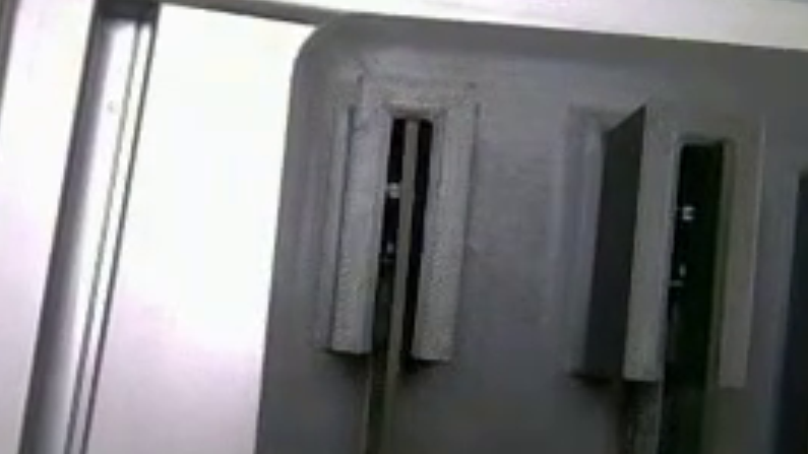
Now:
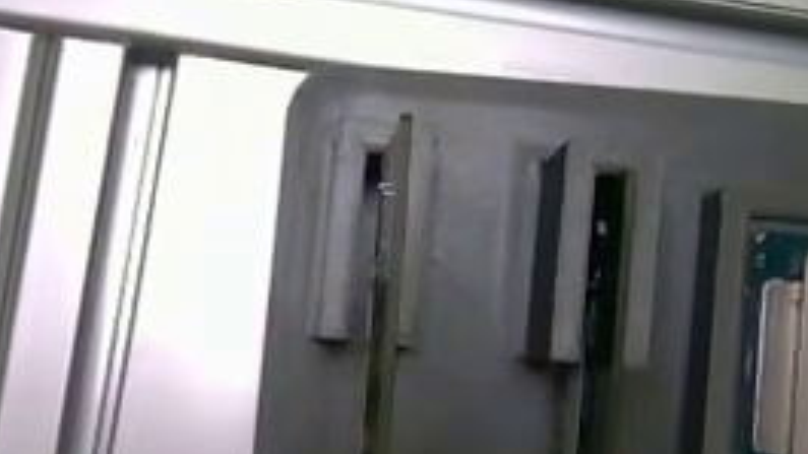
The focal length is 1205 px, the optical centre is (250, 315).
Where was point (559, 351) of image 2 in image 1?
[634, 367]
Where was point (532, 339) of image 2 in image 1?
[593, 350]
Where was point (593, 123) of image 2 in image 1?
[673, 85]
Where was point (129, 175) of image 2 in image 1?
[102, 148]
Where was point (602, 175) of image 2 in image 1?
[690, 147]
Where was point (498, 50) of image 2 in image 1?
out of view
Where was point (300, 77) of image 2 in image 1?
[307, 31]
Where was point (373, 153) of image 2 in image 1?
[400, 120]
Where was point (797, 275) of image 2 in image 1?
out of view
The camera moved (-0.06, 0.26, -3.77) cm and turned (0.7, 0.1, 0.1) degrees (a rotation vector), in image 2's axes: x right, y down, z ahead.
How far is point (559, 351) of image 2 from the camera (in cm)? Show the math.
Match in image 1: (634, 367)
Lens distortion: small
With the camera's turn undone = (634, 367) rotated by (-0.7, -0.1, -0.1) degrees = (632, 381)
Disparity in x = 632 − 559 = 73 px
Pixels from centre = 632 − 250 = 382 px
Depth = (focal length × move right − pixels from centre × move ahead) ÷ disparity = (1205 × (-0.06) − 382 × (-3.77)) ÷ 73 = (-72.3 − (-1440.14)) ÷ 73 = 1367.84 ÷ 73 = 18.7 cm
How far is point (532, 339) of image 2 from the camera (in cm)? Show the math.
Match in image 1: (593, 350)
Lens distortion: small
With the camera's turn undone = (593, 350) rotated by (-0.7, -0.1, -0.1) degrees = (591, 364)
Disparity in x = 591 − 532 = 59 px
Pixels from centre = 591 − 250 = 341 px
Depth = (focal length × move right − pixels from centre × move ahead) ÷ disparity = (1205 × (-0.06) − 341 × (-3.77)) ÷ 59 = (-72.3 − (-1285.57)) ÷ 59 = 1213.27 ÷ 59 = 20.6 cm
